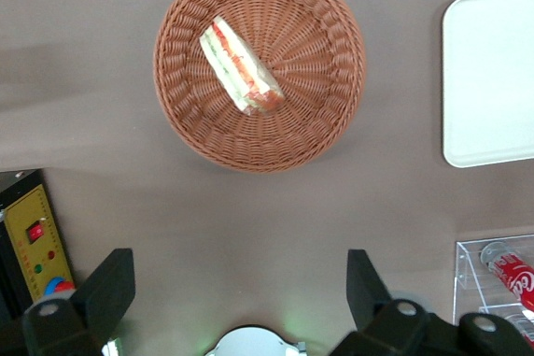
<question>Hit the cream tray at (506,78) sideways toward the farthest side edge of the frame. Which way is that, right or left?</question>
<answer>left</answer>
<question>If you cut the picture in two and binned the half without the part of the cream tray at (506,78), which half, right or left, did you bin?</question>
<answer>left</answer>
